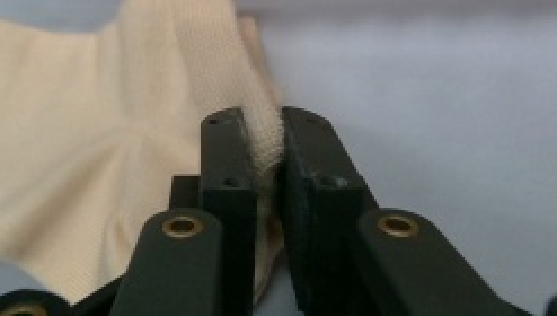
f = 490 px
depth of the spot at (111, 116)
Give it in inches. Format: JSON -> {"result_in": 5.2}
Are the camera and the spot at (39, 141) separated by more than 2.2 inches? Format: JSON -> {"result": true}
How far apart, point to point, are the spot at (481, 120) and the spot at (104, 235)? Give it in inches. Format: JSON -> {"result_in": 3.6}
Is the spot at (540, 93) less than 6 inches out from the lens? Format: JSON -> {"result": true}
Please tell me the depth of the spot at (52, 37) as seen from the camera. Give it in inches. Format: JSON -> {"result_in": 6.3}
Between the spot at (104, 235) and the spot at (5, 145), which is nearer the lens? Format: JSON -> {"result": "spot at (104, 235)"}
